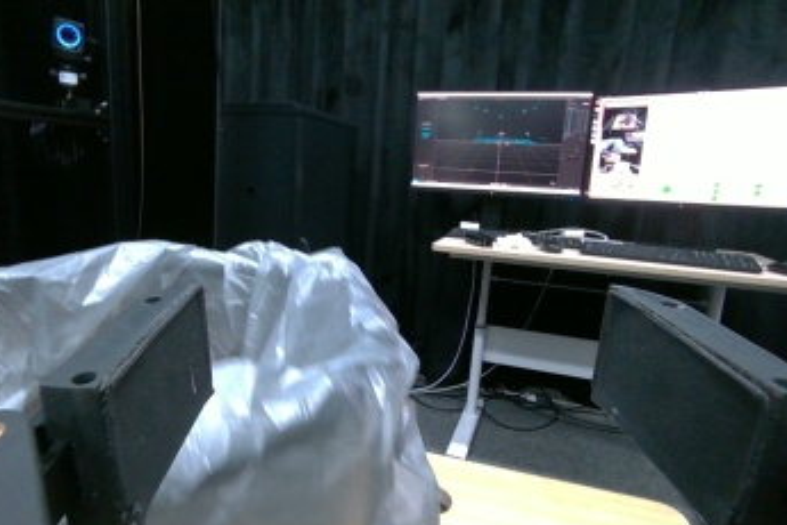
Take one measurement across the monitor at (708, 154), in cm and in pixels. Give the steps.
True size ≈ 32.8 cm
Edges: (706, 203), (711, 91)
Size in the image = √((711 − 706)² + (203 − 91)²) = 112 px
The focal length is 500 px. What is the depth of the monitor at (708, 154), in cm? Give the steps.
Depth = focal length × true size ÷ size in the image = 500 × 32.8 ÷ 112 = 146.4 cm
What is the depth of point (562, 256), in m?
1.39
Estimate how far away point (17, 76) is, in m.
1.24
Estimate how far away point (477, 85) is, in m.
1.97
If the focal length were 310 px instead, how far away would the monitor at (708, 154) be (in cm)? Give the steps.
Depth = focal length × true size ÷ size in the image = 310 × 32.8 ÷ 112 = 90.8 cm
